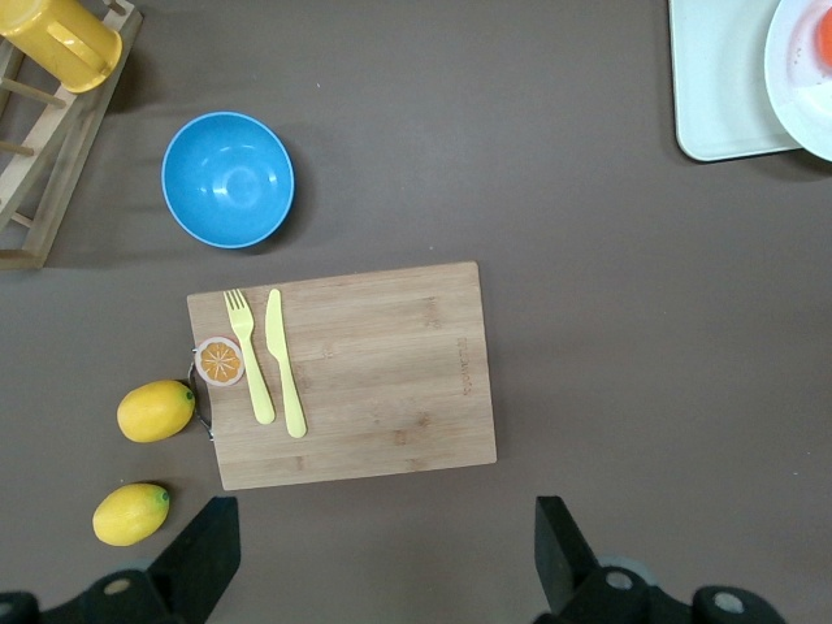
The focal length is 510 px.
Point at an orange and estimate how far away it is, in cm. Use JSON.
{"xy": [217, 358], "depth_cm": 57.4}
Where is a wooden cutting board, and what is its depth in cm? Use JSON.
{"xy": [388, 354], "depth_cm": 57.8}
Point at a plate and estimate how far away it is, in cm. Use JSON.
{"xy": [798, 78], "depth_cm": 53.8}
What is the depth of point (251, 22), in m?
0.54
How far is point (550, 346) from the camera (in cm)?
58.5
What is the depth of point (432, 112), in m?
0.55
